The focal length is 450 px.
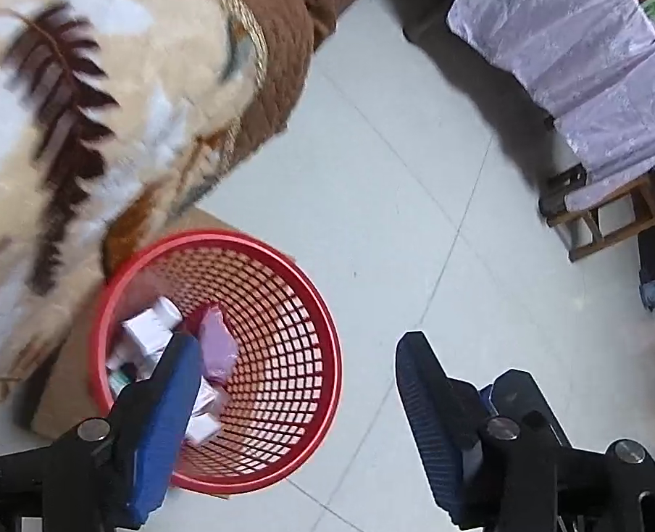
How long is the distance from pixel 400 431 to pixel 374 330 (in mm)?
213

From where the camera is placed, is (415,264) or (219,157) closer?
(219,157)

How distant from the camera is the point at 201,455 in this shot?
374mm

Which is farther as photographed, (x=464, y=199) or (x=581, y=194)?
(x=581, y=194)

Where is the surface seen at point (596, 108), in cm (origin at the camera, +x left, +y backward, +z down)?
(-95.8, -128.9, -52.6)

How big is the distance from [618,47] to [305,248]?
1.25 m

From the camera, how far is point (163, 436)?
0.09 metres

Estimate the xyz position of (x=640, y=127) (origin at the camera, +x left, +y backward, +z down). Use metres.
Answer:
(-1.121, -1.241, -0.455)

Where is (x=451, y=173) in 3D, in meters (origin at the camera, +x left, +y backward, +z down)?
(-0.373, -1.283, -0.271)

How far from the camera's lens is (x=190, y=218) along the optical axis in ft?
1.88

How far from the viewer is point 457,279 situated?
1.12 metres

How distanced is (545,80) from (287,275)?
4.603 feet

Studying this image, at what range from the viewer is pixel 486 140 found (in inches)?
60.98

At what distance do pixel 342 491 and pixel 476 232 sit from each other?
84.0 centimetres

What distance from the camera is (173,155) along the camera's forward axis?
296 mm

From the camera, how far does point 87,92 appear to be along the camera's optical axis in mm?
210

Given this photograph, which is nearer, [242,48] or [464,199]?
[242,48]

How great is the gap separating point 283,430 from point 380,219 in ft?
2.27

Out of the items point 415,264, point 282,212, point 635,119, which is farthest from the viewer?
point 635,119

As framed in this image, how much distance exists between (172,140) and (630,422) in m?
2.38

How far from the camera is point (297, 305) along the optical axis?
406mm

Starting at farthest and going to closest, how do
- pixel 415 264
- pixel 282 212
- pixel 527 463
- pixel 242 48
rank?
pixel 415 264
pixel 282 212
pixel 242 48
pixel 527 463

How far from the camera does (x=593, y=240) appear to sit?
5.430ft
